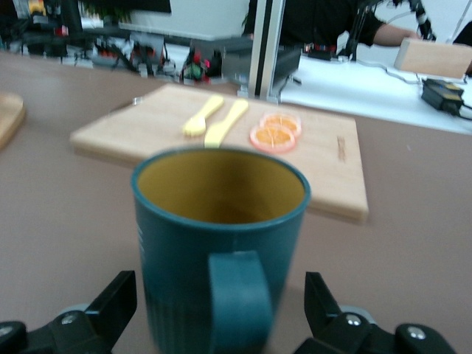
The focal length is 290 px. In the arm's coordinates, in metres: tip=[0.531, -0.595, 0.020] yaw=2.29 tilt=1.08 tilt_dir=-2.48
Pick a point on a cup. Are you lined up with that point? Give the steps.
Cup: pixel (220, 212)
Where the gripper would land if it went straight down: (218, 312)
Gap right in the image ~ -0.004 m
Gap up in the image ~ 0.029 m
Image right, in the arm's axes = (cos(yaw), sin(yaw)) = (cos(2.29), sin(2.29)) = (-0.659, 0.752)
Image up, in the arm's axes = (-sin(yaw), cos(yaw)) = (-0.752, -0.659)
Move = gap right * image right + gap up * image up = -0.004 * (-0.659, 0.752) + 0.029 * (-0.752, -0.659) = (-0.019, -0.022) m
Target = tip + move = (0.531, -0.595) + (-0.019, -0.022) = (0.512, -0.617) m
Distance to move = sqrt((-0.019)**2 + (-0.022)**2) = 0.029 m
Lined up (within 0.02 m)? 0.029 >= 0.02, so no
